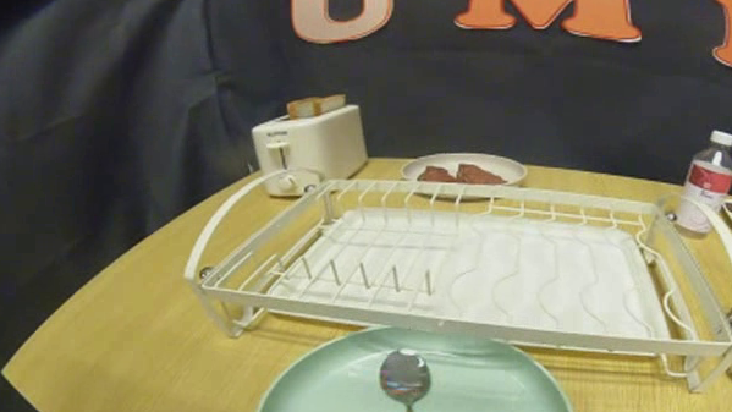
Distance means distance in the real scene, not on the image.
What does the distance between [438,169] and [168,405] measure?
535mm

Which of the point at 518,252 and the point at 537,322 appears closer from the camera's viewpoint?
the point at 537,322

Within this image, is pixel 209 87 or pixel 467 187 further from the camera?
pixel 209 87

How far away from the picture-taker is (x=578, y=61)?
0.645 m

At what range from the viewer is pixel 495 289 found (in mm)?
351

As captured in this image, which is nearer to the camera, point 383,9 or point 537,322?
point 537,322

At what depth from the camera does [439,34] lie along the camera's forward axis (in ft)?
2.419

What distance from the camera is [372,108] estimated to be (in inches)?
34.67

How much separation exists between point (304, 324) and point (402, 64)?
66.6 cm

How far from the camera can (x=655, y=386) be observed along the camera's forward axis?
21.2 cm

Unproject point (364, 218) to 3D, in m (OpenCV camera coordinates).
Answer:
(-0.002, 0.018, 0.519)

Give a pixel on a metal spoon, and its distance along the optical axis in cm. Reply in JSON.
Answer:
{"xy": [405, 374], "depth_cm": 25.1}

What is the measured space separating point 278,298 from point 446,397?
0.495ft

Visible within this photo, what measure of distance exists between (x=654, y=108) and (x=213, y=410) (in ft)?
2.811

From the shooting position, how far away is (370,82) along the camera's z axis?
2.797 feet

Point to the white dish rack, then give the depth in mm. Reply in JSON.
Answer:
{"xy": [451, 270], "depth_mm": 387}

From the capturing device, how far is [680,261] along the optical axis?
27.0cm

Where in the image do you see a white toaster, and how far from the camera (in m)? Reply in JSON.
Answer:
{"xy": [307, 147], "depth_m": 0.590}

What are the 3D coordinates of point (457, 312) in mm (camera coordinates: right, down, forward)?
(79, 104, 327)

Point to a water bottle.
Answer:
(710,181)

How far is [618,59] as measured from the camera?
0.604 m
